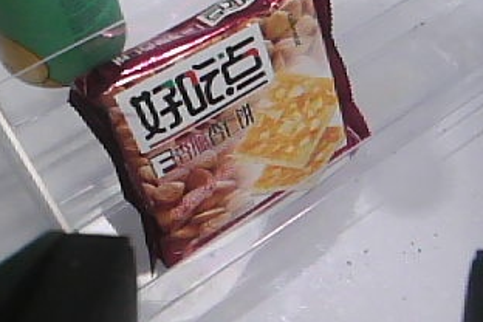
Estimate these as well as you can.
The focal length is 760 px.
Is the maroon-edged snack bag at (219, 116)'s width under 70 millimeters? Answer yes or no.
no

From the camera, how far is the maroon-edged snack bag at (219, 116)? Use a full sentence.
Seen from the camera, the maroon-edged snack bag at (219, 116) lies at a depth of 381 millimeters.

